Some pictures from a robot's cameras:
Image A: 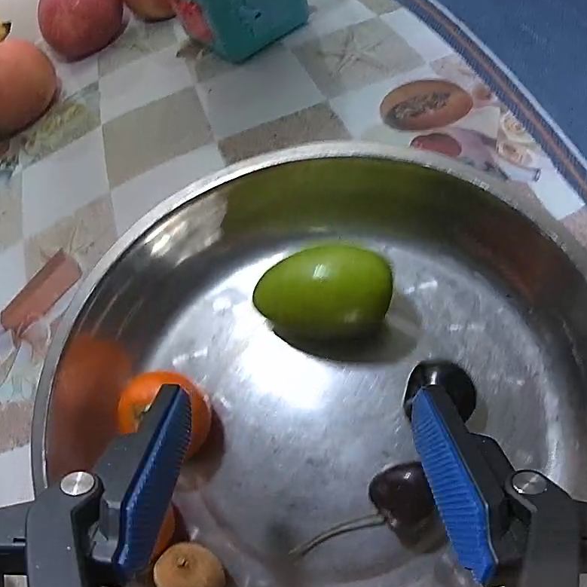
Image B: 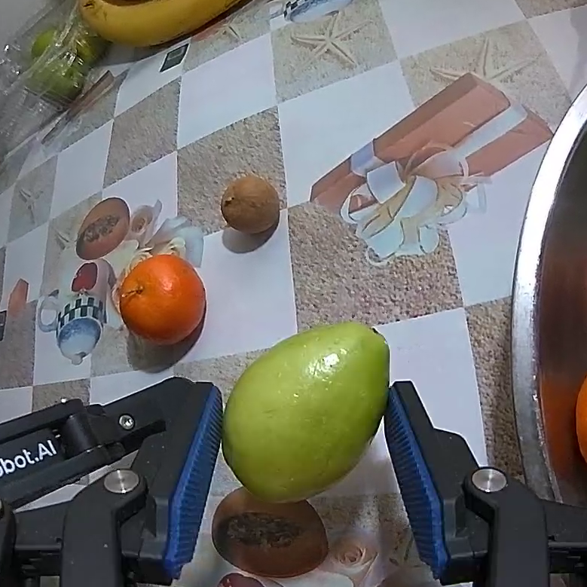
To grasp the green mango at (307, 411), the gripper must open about 2.0 in.
